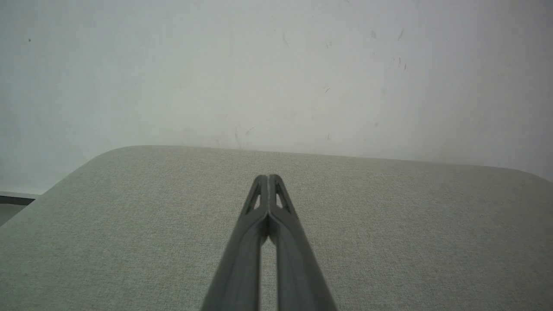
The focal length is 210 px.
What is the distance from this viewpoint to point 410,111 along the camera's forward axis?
1.840 feet

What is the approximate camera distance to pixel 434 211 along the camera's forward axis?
0.31 meters

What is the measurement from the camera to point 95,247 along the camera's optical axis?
0.24 m

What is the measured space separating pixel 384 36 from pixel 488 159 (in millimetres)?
519

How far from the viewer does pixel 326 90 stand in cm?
54.3

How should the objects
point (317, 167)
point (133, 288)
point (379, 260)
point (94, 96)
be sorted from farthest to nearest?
point (94, 96), point (317, 167), point (379, 260), point (133, 288)

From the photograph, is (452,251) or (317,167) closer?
(452,251)

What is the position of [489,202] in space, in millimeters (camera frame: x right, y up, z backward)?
(368, -87, -345)

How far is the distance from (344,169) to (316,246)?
203 mm

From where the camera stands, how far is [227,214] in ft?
0.93

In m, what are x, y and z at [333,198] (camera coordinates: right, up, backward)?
(0.091, -0.072, -0.326)

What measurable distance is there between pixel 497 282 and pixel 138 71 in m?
0.76

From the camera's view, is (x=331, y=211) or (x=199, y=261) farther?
(x=331, y=211)

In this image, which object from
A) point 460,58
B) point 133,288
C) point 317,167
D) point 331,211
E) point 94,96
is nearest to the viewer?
point 133,288

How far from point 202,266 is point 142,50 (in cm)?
52.6

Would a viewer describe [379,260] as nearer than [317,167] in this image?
Yes

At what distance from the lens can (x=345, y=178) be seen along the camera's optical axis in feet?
1.25

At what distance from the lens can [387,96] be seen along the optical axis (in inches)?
21.44

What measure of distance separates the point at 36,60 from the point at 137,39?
298mm

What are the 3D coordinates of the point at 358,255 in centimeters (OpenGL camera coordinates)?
(9.6, -11.9, -23.9)

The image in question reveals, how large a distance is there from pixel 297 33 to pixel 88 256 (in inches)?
20.86

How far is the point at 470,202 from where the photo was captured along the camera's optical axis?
13.42 inches

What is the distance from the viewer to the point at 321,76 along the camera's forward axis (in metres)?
0.53
